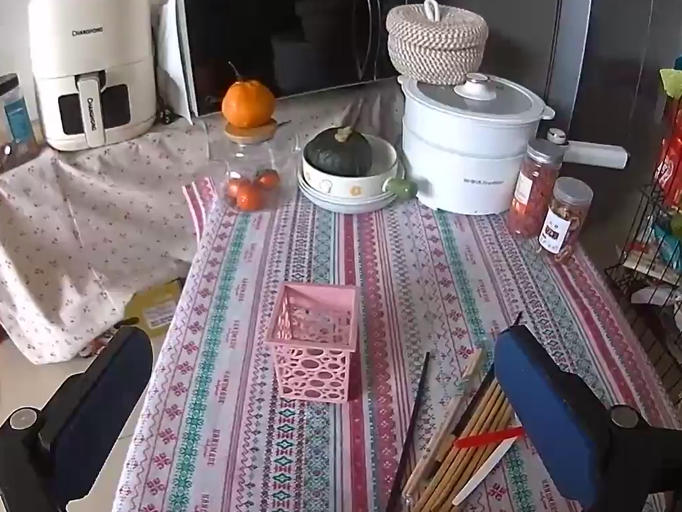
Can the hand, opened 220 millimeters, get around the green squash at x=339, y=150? Yes.
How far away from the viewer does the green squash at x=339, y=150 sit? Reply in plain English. Roughly 634 millimeters.
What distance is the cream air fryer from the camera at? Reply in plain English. About 593 millimeters from the camera.
